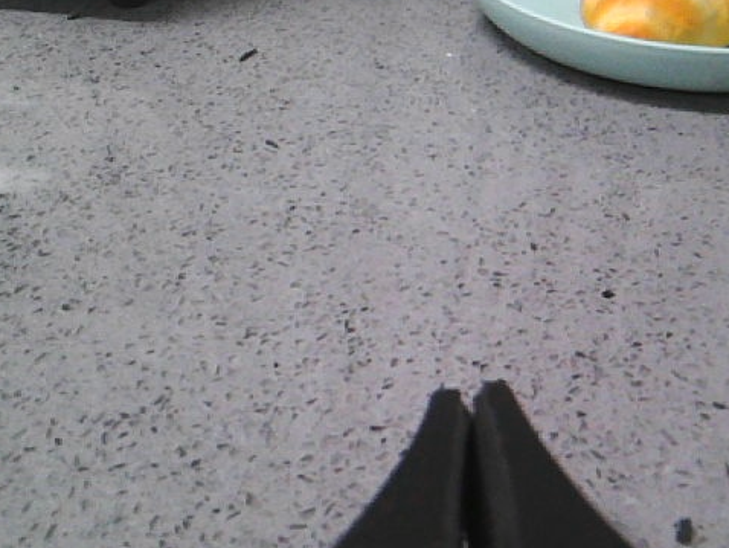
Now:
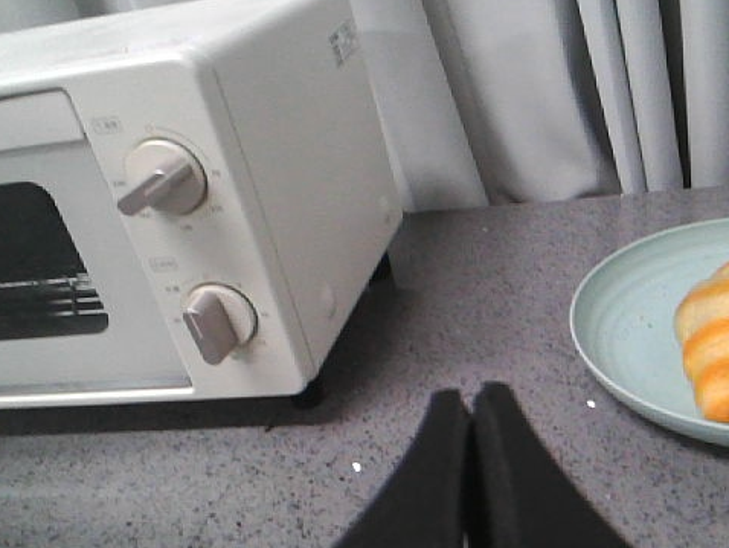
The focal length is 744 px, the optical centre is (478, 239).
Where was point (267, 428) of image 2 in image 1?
[71, 16]
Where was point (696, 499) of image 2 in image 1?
[570, 121]
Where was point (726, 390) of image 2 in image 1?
[627, 14]
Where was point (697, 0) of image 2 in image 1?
out of view
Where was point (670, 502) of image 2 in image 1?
[541, 121]
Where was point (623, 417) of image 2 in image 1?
[504, 54]
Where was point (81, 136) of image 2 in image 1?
out of view
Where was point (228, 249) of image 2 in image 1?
out of view
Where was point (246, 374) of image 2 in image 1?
out of view
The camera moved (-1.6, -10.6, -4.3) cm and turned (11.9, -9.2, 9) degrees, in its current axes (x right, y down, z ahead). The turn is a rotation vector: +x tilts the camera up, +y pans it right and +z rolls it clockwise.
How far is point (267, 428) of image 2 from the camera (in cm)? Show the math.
In image 1: (71, 16)
Lens distortion: small
Corrected for the turn = (71, 16) rotated by (-11.9, 9.2, -9) degrees = (209, 236)
Shift in y = 236 - 428 = -192 px
Pixels from centre = 236 - 239 = -3 px
Depth = (focal length * move down - pixels from centre * move ahead) / shift = (744 * (-10.6) - (-3) * (-4.3)) / (-192) = (-7886.4 - 12.9) / (-192) = -7899.3 / (-192) = 41.1 cm
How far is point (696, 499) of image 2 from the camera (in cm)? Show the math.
In image 1: (570, 121)
Lens distortion: small
Corrected for the turn = (570, 121) rotated by (-11.9, 9.2, -9) degrees = (685, 252)
Shift in y = 252 - 499 = -247 px
Pixels from centre = 252 - 239 = 13 px
Depth = (focal length * move down - pixels from centre * move ahead) / shift = (744 * (-10.6) - 13 * (-4.3)) / (-247) = (-7886.4 - (-55.9)) / (-247) = -7830.5 / (-247) = 31.7 cm
